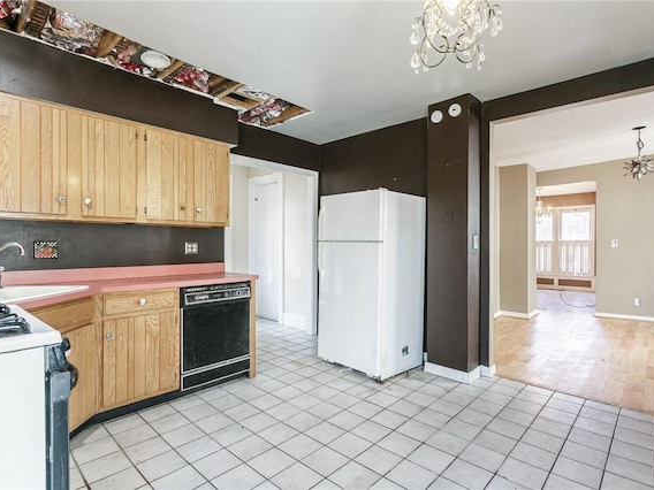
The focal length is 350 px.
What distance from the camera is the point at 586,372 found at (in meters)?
3.37

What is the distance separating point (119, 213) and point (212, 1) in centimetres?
167

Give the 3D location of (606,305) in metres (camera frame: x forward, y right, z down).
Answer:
(5.87, 4.76, 1.03)

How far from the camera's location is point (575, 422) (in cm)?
241

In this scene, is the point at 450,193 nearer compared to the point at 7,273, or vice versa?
the point at 7,273

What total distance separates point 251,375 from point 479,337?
2148mm

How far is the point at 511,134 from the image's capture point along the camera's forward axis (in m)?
4.31

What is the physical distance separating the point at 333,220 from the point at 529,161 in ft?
13.7

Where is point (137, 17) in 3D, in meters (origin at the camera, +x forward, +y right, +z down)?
(2.14, -1.13, -1.36)

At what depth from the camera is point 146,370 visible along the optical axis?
103 inches

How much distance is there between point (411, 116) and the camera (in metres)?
3.73

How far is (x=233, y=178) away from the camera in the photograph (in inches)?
223

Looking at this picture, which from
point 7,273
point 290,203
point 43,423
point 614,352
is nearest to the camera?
point 43,423

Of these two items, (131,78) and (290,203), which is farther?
(290,203)

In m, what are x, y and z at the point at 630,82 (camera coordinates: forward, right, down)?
(2.57, 2.27, -1.22)

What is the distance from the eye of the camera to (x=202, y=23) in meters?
2.20

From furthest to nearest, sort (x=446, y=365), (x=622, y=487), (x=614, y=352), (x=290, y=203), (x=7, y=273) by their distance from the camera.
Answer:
1. (x=290, y=203)
2. (x=614, y=352)
3. (x=446, y=365)
4. (x=7, y=273)
5. (x=622, y=487)

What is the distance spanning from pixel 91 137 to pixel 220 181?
3.45 ft

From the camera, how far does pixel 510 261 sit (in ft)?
19.5

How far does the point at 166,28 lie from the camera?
7.36ft

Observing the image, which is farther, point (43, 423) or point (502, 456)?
point (502, 456)

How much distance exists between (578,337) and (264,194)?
4.92 metres

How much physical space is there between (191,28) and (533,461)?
10.9 feet
